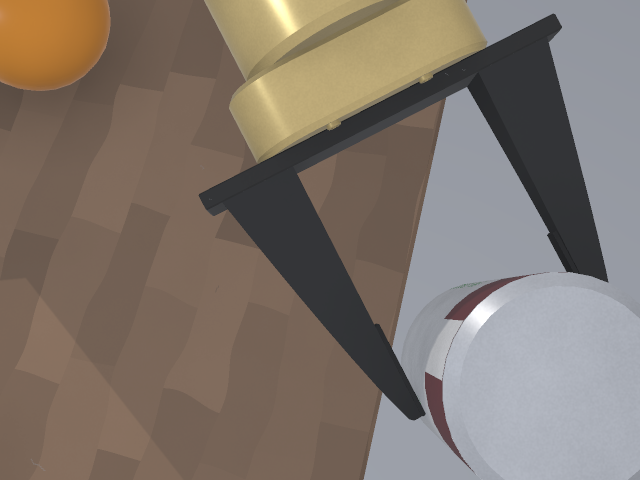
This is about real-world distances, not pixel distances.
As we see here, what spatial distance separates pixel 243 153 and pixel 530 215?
878 mm

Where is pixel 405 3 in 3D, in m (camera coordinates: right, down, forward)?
(0.028, -0.076, 0.306)

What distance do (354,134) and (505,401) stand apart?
0.104 meters

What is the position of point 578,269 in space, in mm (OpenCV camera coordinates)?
(87, 10, 317)

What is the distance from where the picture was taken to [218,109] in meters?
0.471

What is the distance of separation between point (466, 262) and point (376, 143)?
80.4 cm

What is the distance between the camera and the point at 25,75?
1.425 ft

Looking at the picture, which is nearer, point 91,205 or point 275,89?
point 275,89

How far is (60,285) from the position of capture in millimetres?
432

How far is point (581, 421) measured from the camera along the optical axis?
25.8 cm

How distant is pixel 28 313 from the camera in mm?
426

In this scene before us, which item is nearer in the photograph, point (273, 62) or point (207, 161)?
point (273, 62)

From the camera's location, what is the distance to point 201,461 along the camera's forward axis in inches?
15.82

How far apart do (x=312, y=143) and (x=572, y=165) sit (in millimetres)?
88

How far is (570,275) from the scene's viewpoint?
264 millimetres

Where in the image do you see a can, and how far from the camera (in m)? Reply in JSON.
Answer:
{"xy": [532, 376], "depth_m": 0.258}

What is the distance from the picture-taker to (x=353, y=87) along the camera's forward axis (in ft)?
0.996
